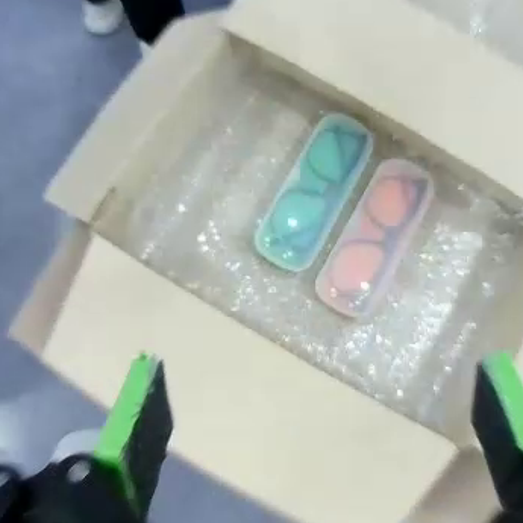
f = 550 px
At what distance from the camera does the pink case @ (375, 235) appear? Reply in plain English.
=> Depth: 21.3 in.
i need the depth for the mint green case @ (314, 190)
Reply in plain English.
=> Around 21.0 in.
How much jaw opening does the pink case @ (375, 235) require? Reply in plain English.
=> 2.5 in or so.
